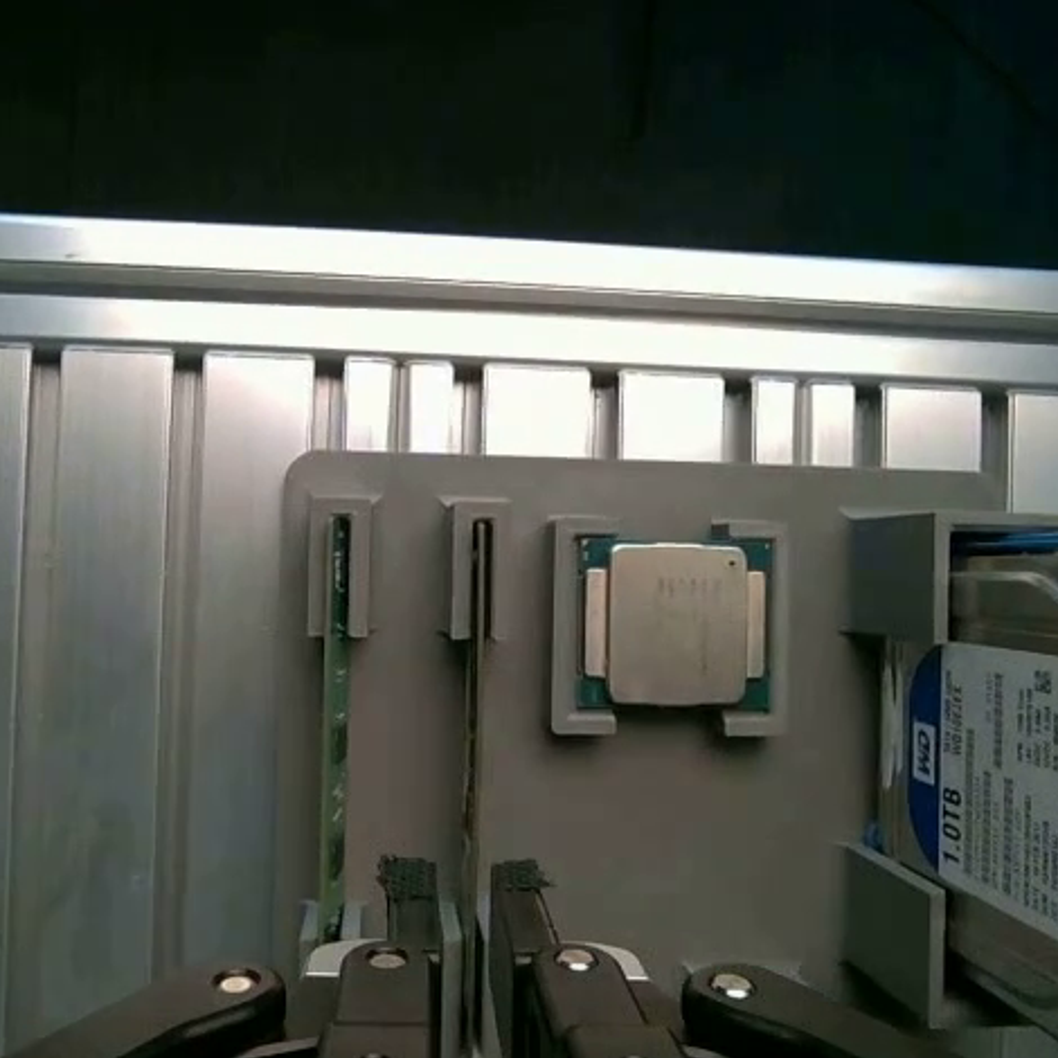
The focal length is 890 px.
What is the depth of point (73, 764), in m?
0.246
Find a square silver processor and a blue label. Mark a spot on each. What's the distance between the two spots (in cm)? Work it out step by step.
Square silver processor: pixel (676, 595), depth ≈ 23.4 cm
Blue label: pixel (926, 692), depth ≈ 22.4 cm
Offset in the image plane ≈ 6.6 cm
Depth offset = 23.4 − 22.4 = 1.0 cm
Distance = √(offset in the image plane² + depth offset²) = √(6.6² + 1.0²) = 6.7 cm
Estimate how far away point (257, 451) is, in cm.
25.1
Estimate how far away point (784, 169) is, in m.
1.123
